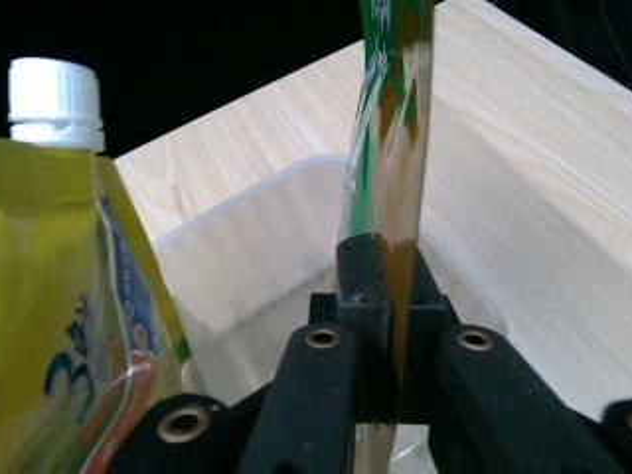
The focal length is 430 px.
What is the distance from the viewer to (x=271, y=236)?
0.800 ft

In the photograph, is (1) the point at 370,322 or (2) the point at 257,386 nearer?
(1) the point at 370,322

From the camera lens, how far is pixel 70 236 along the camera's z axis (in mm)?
111

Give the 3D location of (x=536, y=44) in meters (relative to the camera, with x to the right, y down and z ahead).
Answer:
(0.195, -0.171, 0.371)

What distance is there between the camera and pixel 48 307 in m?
0.10

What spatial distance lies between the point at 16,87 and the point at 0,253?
0.05 meters

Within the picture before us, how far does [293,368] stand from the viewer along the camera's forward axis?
6.5cm

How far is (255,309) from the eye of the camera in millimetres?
279

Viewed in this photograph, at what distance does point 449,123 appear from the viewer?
0.34m

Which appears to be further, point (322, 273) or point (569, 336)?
point (322, 273)

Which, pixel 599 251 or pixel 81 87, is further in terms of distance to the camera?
pixel 599 251

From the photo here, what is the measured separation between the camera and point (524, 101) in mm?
338

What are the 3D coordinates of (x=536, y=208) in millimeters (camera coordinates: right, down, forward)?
(150, -20, 286)

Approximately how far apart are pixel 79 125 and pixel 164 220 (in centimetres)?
23.3

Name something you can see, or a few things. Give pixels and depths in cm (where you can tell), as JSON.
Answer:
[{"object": "clear plastic bin", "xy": [251, 267]}, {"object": "yellow plastic spouted pouch", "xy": [20, 297], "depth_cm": 9.1}, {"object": "green-and-brown foil packet", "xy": [392, 119]}]

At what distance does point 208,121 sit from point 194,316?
0.21m

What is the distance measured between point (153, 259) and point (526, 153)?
268 mm

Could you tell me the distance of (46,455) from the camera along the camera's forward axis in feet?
0.33
